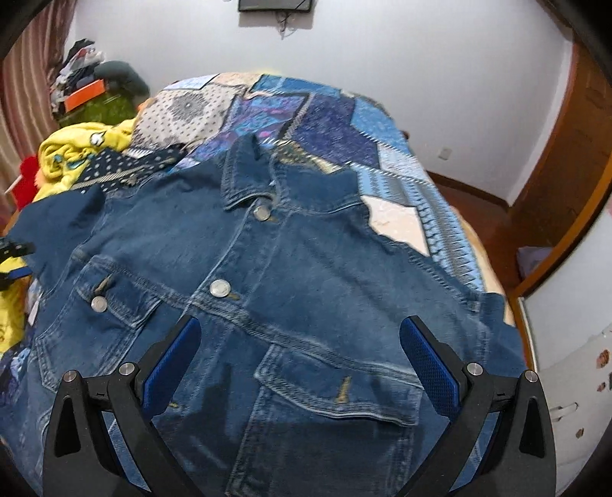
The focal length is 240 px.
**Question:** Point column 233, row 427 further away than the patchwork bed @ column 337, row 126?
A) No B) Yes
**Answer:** A

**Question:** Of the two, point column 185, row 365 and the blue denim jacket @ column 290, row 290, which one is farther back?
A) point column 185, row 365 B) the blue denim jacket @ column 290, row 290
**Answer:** B

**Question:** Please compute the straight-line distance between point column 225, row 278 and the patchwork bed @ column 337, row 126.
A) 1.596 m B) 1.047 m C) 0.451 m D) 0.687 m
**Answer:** C

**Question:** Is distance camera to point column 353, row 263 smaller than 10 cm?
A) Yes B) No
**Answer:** B

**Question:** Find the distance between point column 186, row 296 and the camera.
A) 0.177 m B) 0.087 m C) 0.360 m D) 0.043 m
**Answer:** A

